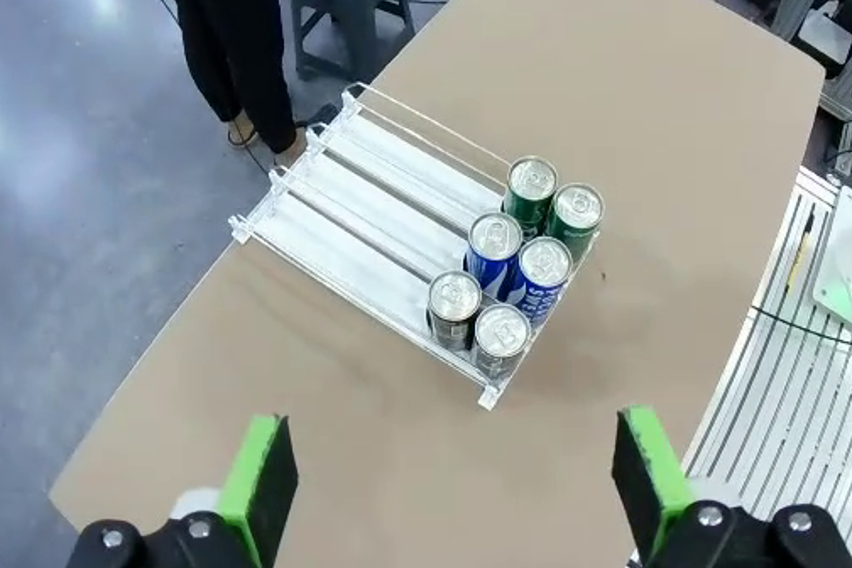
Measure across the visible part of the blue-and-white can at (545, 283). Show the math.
Actual size: about 4.7 cm
Edge pixels: (518, 269), (561, 291)
Size in pixels = sqrt((561 - 518)^2 + (291 - 269)^2) = 48 px
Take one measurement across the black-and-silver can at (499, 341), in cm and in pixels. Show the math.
Actual size: about 4.7 cm
Edge pixels: (475, 339), (526, 345)
Size in pixels = sqrt((526 - 475)^2 + (345 - 339)^2) = 51 px
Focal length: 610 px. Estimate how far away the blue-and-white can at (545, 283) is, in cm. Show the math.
Distance = focal length * actual size / size in pixels = 610 * 4.7 / 48 = 59.7 cm
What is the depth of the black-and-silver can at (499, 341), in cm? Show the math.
Distance = focal length * actual size / size in pixels = 610 * 4.7 / 51 = 56.2 cm
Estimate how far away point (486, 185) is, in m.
0.77
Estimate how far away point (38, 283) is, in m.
1.62
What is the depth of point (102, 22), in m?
2.12
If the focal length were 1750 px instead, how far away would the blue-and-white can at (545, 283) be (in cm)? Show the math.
Distance = focal length * actual size / size in pixels = 1750 * 4.7 / 48 = 171.4 cm
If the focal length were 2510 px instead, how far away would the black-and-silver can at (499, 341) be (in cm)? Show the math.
Distance = focal length * actual size / size in pixels = 2510 * 4.7 / 51 = 231.3 cm
